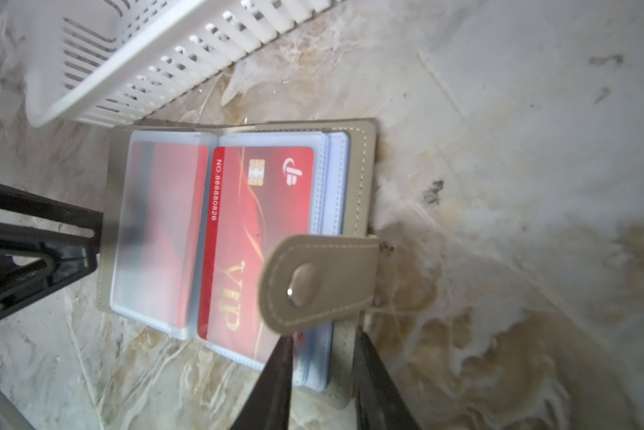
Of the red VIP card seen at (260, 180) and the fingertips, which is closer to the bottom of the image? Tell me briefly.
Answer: The fingertips are closer to the bottom edge than the red VIP card seen at (260, 180).
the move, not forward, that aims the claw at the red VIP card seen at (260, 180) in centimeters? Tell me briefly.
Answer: You'd go 2.9 cm left and 4.8 cm up.
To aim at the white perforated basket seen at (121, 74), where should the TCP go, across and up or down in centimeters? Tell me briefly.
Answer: Go 9.3 cm left and 8.6 cm up.
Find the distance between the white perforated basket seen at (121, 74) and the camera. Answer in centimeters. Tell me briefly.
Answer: I'd estimate 11.4 cm.
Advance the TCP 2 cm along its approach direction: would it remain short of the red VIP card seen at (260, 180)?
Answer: yes
